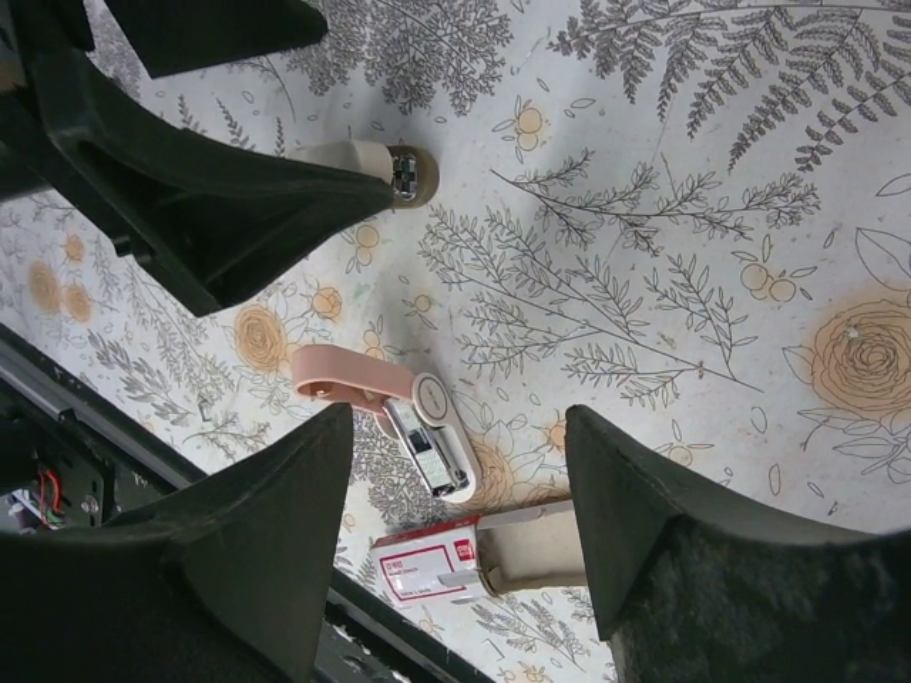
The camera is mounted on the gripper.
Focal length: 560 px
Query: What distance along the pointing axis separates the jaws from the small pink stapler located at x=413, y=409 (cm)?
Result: Approximately 6.1 cm
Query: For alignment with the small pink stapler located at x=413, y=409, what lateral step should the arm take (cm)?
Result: 2.1 cm to the left
